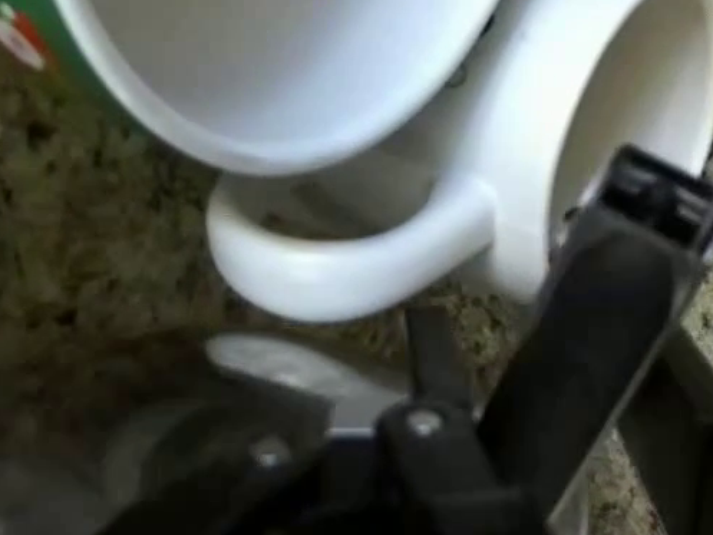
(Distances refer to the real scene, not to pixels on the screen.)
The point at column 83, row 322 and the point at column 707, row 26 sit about 0.171 metres from each other.
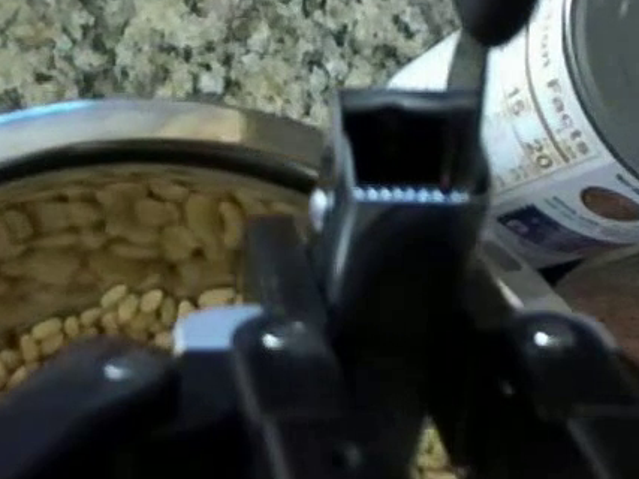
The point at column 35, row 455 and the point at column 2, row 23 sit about 0.232 metres from each other.
